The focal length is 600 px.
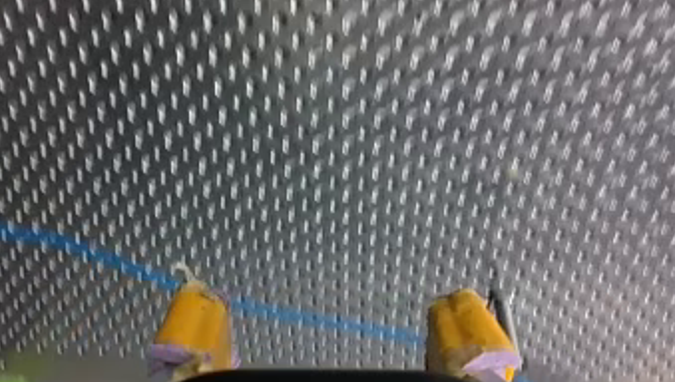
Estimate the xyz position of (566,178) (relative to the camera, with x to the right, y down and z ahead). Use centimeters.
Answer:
(15.1, -0.8, 40.2)

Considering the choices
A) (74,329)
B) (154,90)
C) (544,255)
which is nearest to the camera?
(154,90)

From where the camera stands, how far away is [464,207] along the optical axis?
422mm

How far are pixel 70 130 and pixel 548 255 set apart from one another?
34.8 centimetres

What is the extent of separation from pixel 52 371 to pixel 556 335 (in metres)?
0.47

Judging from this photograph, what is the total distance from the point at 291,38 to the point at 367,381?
0.972 ft

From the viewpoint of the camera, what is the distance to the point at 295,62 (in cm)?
36.2

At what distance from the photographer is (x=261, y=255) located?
463 mm

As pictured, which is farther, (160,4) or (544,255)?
(544,255)

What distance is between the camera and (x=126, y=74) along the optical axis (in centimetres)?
37.4

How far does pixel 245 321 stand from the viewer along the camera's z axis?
20.14 inches

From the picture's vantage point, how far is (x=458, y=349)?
0.11 meters

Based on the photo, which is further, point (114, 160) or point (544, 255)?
point (544, 255)

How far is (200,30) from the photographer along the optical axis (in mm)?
353

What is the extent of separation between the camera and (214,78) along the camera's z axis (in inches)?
14.63

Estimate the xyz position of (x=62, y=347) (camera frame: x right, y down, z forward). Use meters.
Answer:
(-0.258, 0.147, 0.553)

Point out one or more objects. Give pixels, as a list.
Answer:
- blue cable [46,241]

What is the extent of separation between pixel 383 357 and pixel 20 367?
35.5 cm
